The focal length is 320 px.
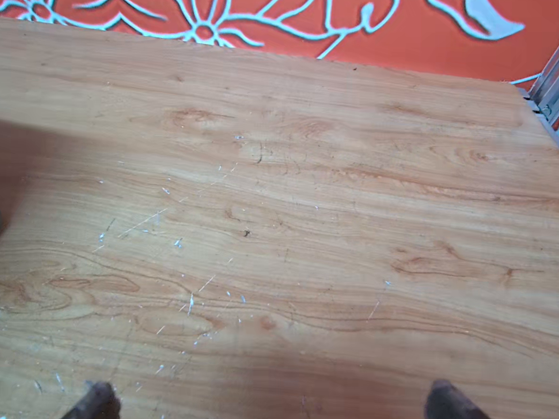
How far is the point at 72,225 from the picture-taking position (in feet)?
0.710

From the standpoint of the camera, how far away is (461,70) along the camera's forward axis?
0.431m

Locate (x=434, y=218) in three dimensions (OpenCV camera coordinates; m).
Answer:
(0.119, 0.007, 0.247)

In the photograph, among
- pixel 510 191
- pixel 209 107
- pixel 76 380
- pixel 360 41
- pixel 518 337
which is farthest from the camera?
pixel 360 41

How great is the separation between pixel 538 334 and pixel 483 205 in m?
0.101

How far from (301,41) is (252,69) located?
0.315 ft

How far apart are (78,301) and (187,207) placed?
0.089 m

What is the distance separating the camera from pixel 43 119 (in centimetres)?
28.9

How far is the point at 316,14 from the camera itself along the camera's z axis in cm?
40.7

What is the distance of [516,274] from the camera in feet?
0.719

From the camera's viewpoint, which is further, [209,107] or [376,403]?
[209,107]

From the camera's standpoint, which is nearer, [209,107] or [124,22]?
[209,107]

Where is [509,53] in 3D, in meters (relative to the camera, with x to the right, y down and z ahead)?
(0.290, -0.184, 0.411)

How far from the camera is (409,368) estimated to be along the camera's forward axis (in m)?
0.173

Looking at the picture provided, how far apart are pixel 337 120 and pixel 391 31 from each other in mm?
173

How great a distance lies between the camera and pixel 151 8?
16.72 inches

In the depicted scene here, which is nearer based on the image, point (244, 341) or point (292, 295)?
point (244, 341)

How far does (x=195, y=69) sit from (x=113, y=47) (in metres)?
0.112

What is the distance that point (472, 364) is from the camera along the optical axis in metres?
0.177

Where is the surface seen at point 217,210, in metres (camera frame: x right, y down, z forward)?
(-0.046, 0.001, 0.236)

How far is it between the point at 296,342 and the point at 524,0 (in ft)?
1.456

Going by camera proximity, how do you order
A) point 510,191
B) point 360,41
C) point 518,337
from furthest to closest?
point 360,41, point 510,191, point 518,337

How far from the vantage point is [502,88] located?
395 millimetres
